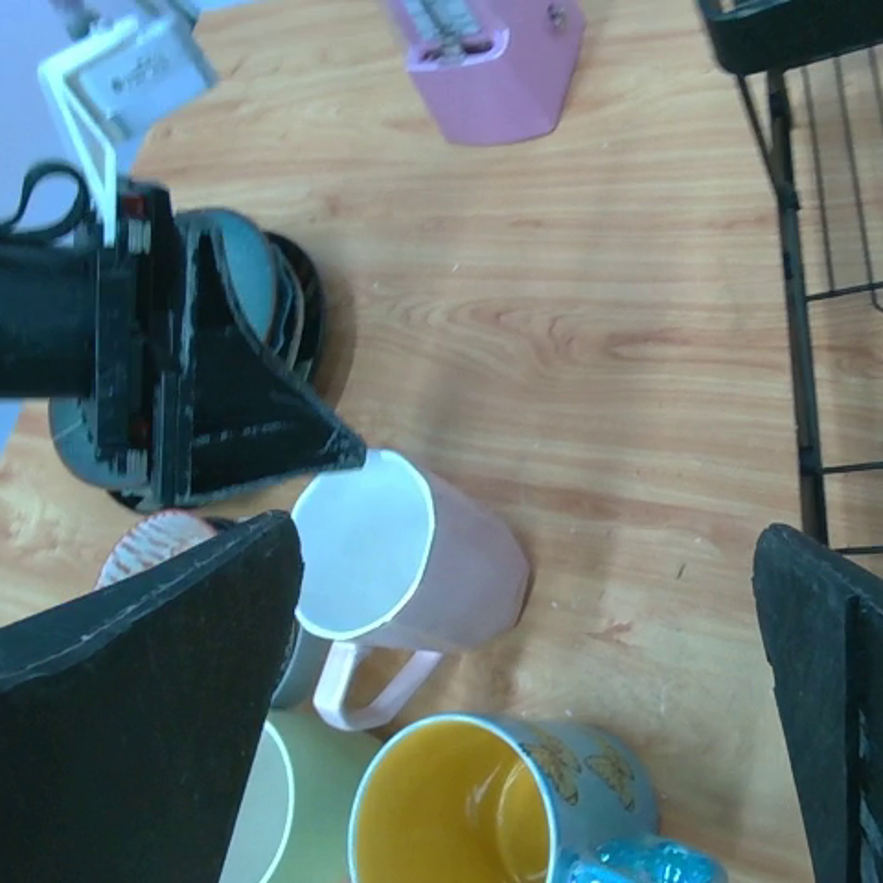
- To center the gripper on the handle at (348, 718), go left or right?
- Left
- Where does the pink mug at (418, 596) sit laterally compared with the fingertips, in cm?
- Left 5.0 centimeters
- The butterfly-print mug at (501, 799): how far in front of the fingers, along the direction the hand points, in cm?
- Approximately 2.0 centimeters
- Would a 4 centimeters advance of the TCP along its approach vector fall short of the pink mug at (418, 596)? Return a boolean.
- True
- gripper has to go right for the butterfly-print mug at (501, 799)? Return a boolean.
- False
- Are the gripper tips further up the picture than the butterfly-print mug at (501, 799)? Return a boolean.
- True
